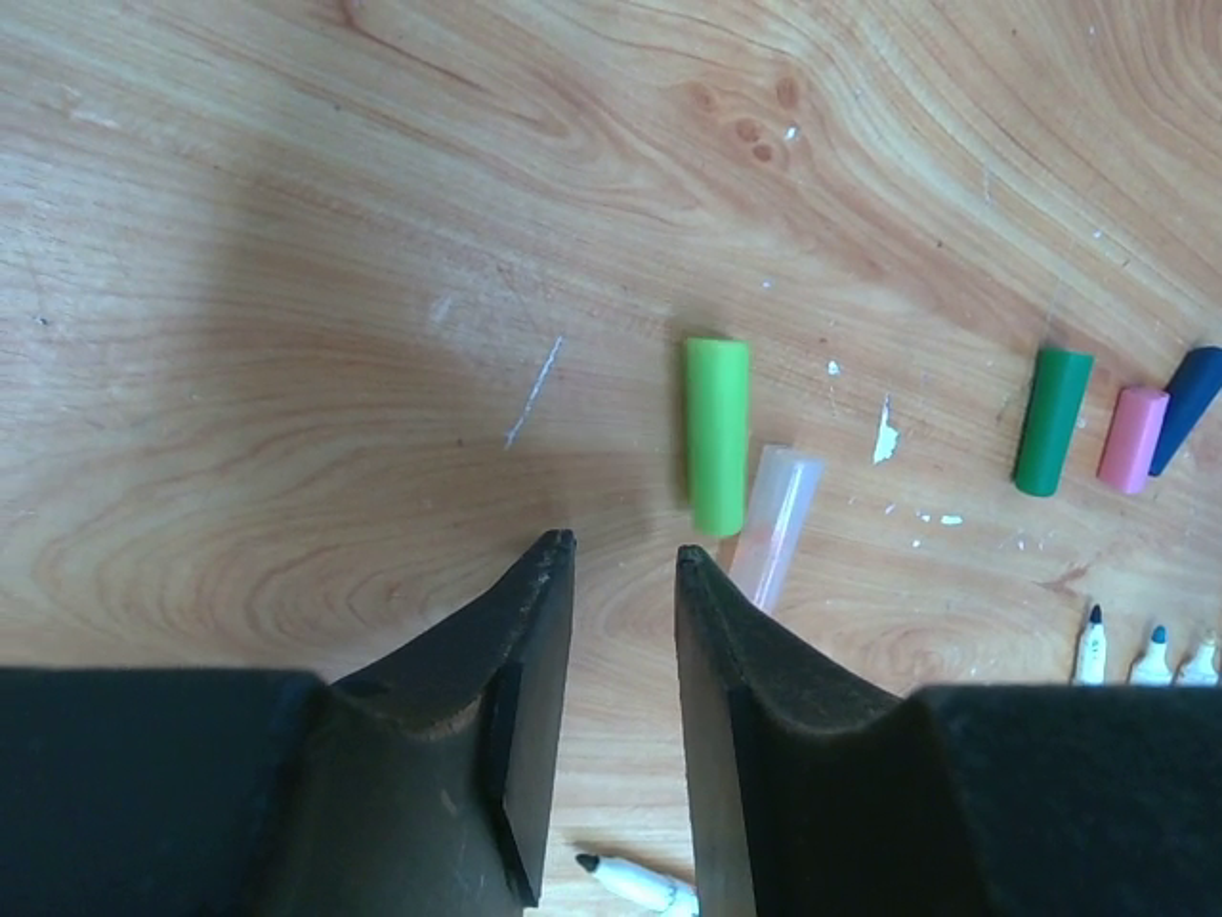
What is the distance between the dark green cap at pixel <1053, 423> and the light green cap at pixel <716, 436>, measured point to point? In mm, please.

110 millimetres

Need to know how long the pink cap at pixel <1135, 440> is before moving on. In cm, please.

3.2 centimetres

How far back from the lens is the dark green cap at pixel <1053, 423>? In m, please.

0.199 metres

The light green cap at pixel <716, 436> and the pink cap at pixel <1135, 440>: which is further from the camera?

the pink cap

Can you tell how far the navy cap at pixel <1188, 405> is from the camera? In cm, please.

22.7 centimetres

